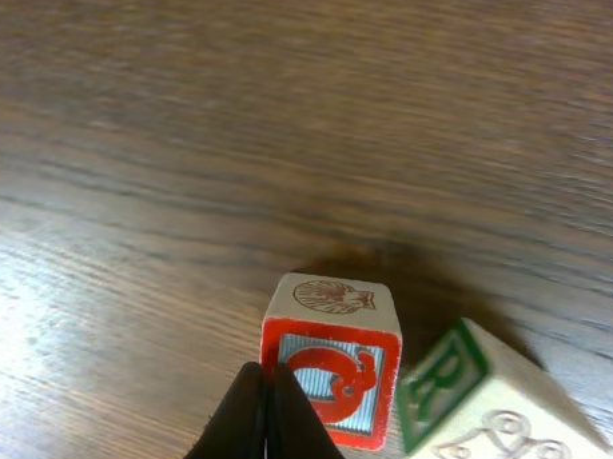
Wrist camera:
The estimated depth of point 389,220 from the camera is 12 cm.
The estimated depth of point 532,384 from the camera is 10 cm.
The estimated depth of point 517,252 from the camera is 12 cm.
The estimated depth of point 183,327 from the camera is 13 cm.
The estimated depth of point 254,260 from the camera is 12 cm.
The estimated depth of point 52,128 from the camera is 12 cm.
